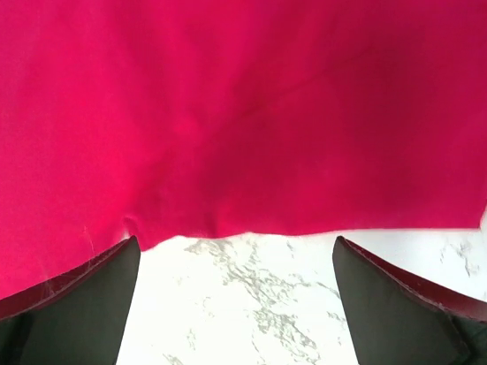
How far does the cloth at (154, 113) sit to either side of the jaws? 4.7 centimeters left.
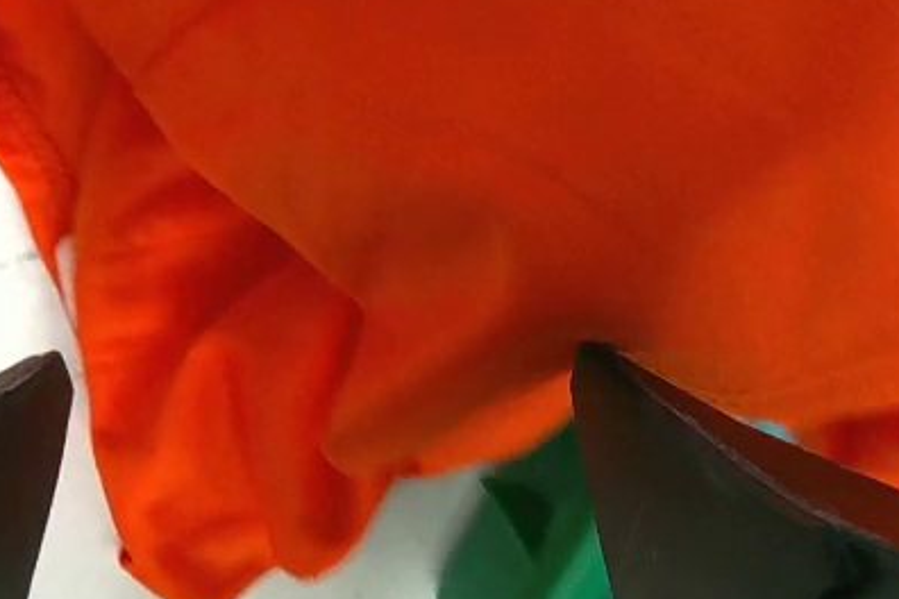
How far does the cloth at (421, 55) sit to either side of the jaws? 1.6 centimeters right.
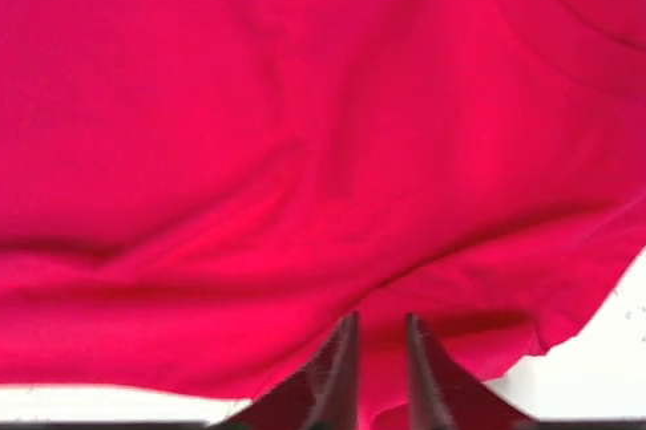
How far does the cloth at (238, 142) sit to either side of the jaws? 7.4 centimeters left.
